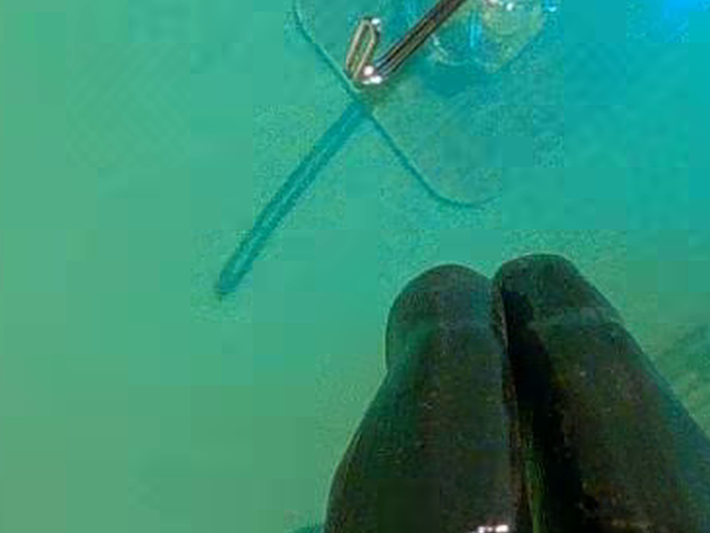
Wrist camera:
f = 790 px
Question: Locate a hook with one point. Format: JSON
Answer: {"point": [411, 32]}

